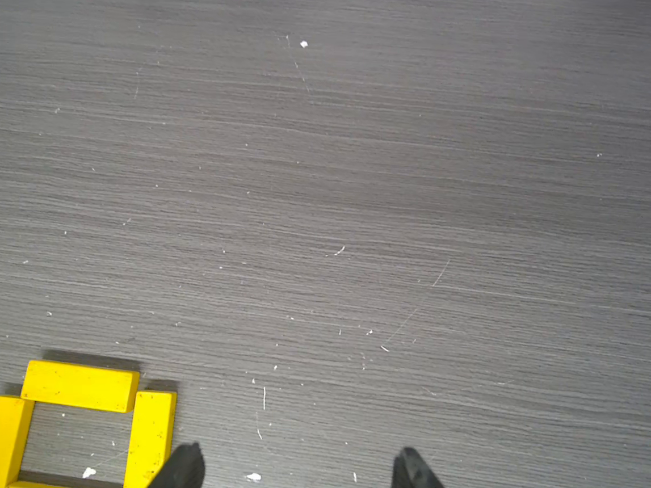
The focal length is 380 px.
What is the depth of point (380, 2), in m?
0.416
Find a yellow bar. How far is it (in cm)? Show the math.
Pixel: (57, 382)
Opposite edges: (25, 379), (134, 393)
Size in the image = √((134 − 25)² + (393 − 379)²) = 110 px
Real size ≈ 9.5 cm
Depth = focal length × real size / size in the image = 380 × 9.5 / 110 = 32.8 cm
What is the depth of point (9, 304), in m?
0.353
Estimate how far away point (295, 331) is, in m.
0.335
